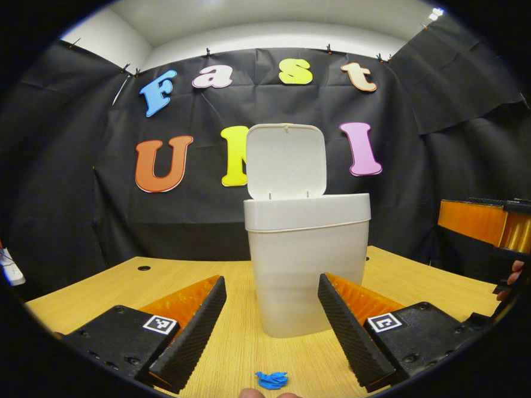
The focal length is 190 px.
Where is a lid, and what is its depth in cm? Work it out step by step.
Position in the image: (284, 145)
Endpoints: (246, 162), (325, 159)
Apparent size = sqrt((325 - 246)**2 + (162 - 159)**2) = 79 px
True size ~ 18.0 cm
Distance from the camera = focal length * true size / apparent size = 190 * 18.0 / 79 = 43.3 cm
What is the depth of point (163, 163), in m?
0.707
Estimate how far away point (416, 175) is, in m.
0.710
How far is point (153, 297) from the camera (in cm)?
34.6
